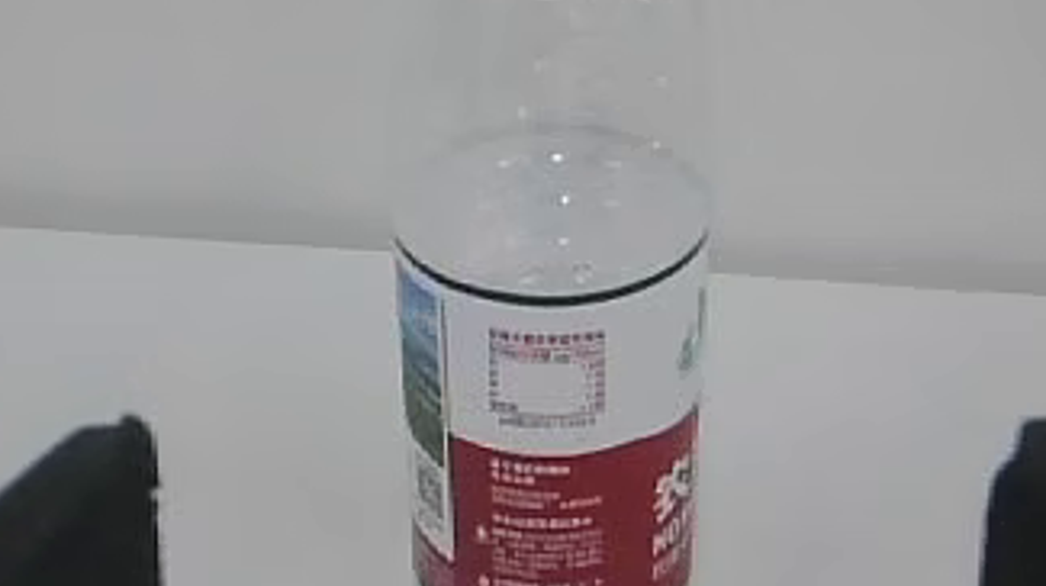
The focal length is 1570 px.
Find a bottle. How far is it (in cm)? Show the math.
Location: (551, 217)
Opposite edges: (397, 223), (709, 223)
Size in pixels = 709 - 397 = 312 px
Real size ~ 5.8 cm
Depth = focal length * real size / size in pixels = 1570 * 5.8 / 312 = 29.2 cm
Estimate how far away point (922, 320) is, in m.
0.484
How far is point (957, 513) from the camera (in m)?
0.410
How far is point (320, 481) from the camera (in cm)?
42.1
